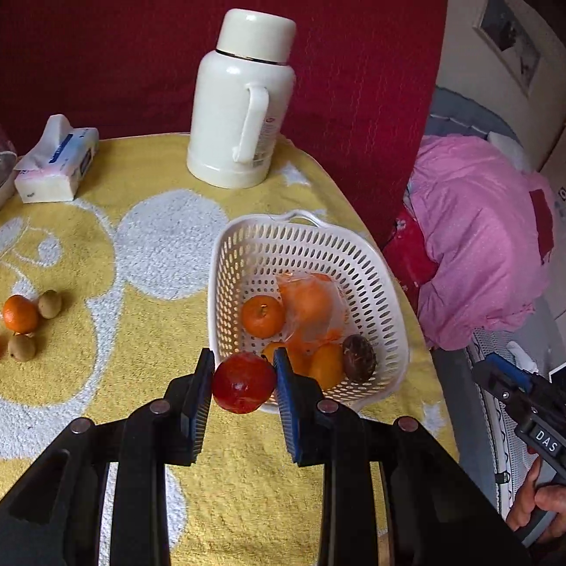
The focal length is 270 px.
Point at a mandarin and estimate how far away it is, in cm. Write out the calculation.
Position in the image: (262, 315)
Endpoints: (239, 317), (285, 317)
Apparent span = 285 − 239 = 46 px
Actual span ≈ 4.0 cm
Distance from the camera = focal length × actual span ÷ apparent span = 270 × 4.0 ÷ 46 = 23.5 cm
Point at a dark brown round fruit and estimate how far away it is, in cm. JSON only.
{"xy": [358, 356], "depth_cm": 19.5}
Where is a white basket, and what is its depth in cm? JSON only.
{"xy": [385, 278], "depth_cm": 22.9}
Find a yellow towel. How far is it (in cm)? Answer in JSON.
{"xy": [158, 331], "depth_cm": 23.2}
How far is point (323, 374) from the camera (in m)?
0.210
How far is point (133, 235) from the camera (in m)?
0.278
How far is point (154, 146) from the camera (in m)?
0.369
